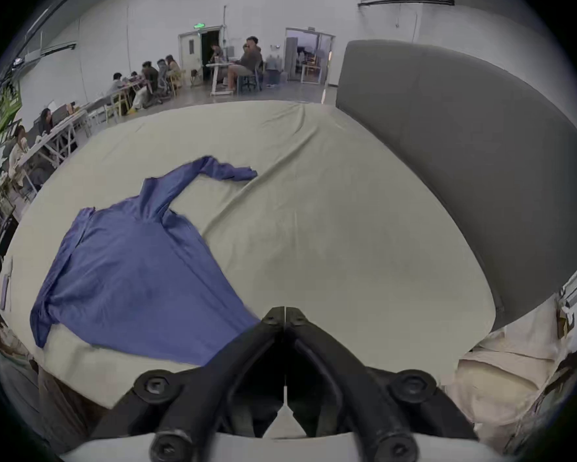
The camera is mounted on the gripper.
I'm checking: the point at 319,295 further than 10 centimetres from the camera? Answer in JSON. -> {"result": true}
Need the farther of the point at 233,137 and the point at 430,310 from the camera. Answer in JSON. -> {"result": "point at 233,137"}
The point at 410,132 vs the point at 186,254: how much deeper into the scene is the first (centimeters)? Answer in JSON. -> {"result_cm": 24.2}
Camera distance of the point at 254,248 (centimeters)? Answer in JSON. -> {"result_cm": 32.4}
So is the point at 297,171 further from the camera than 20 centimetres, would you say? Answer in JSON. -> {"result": true}
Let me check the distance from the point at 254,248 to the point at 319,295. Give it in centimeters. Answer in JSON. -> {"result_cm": 13.8}
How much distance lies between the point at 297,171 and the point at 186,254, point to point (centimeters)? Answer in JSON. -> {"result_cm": 34.6}
